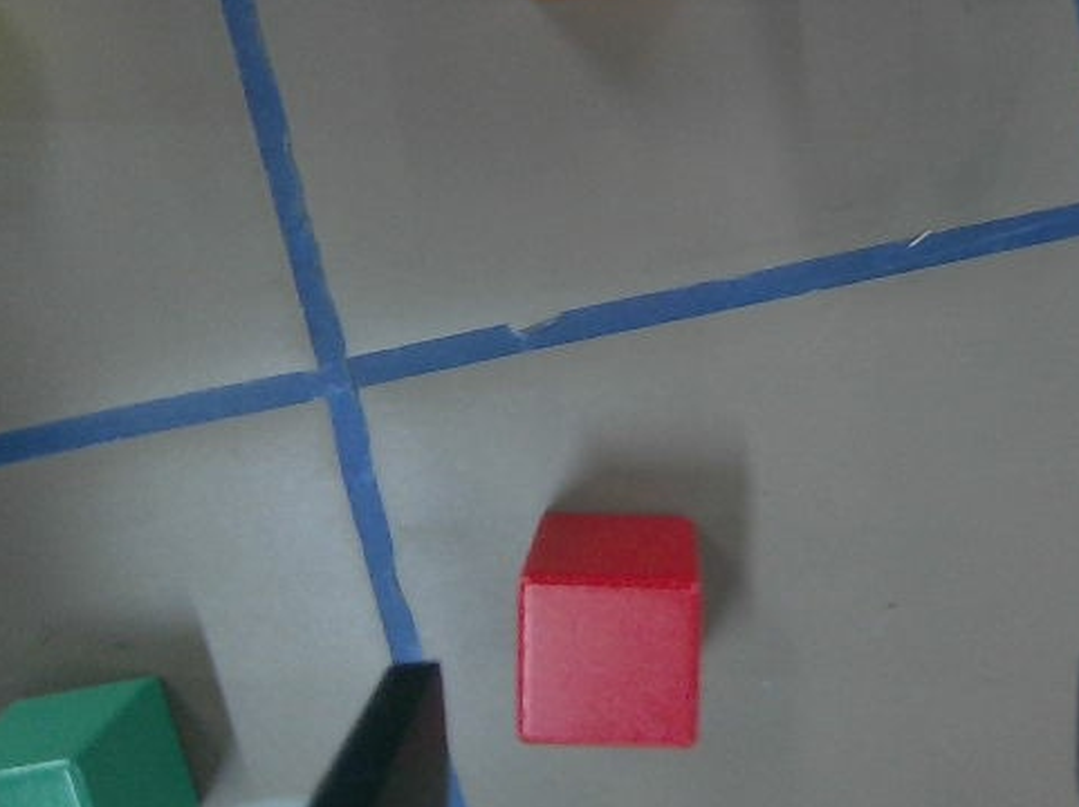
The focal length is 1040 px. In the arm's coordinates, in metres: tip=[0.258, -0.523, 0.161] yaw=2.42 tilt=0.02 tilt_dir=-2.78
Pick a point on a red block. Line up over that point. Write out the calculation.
Red block: at (611, 590)
Spot straight below the gripper: (712, 445)
Error right in the image ≈ -0.029 m
Error up in the image ≈ -0.027 m
Image right, in the arm's axes = (cos(yaw), sin(yaw)) = (cos(2.42), sin(2.42)) = (-0.751, 0.661)
Image up, in the arm's axes = (-sin(yaw), cos(yaw)) = (-0.661, -0.751)
Move = error right · image right + error up · image up = -0.029 · (-0.751, 0.661) + (-0.027) · (-0.661, -0.751) = (0.040, 0.001) m
New position = tip + move = (0.258, -0.523) + (0.040, 0.001) = (0.298, -0.522) m
Distance to move = √(0.040² + 0.001²) = 0.040 m
Lined up already (within 0.02 m)? 0.040 ≥ 0.02, so no
